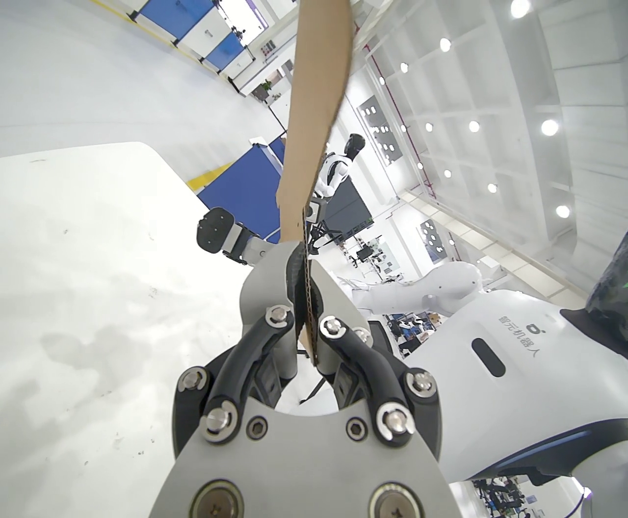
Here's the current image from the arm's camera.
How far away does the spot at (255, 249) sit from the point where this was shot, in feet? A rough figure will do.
1 ft
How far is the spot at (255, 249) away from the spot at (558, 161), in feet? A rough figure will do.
15 ft
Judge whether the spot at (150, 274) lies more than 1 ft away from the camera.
yes
